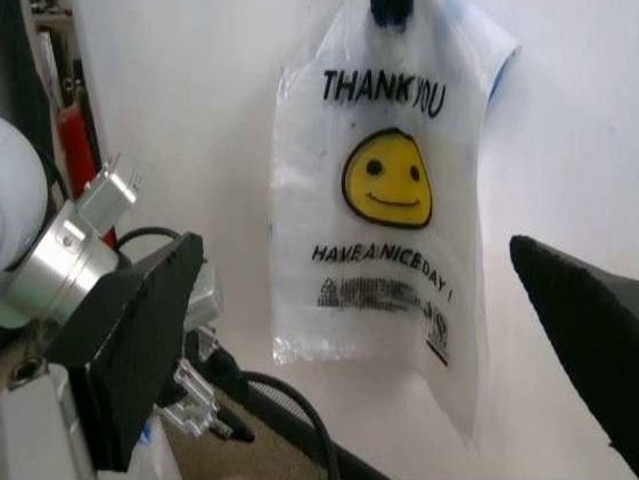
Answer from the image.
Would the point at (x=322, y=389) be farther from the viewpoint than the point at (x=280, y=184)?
yes
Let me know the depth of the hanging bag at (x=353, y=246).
45.1cm
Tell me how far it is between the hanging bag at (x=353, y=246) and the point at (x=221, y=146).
29.2cm
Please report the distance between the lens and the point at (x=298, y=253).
46.2cm
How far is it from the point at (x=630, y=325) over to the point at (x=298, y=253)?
39.6cm
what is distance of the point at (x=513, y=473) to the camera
44.5cm
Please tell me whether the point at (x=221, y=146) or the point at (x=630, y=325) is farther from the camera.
the point at (x=221, y=146)
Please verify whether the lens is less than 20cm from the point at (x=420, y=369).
no
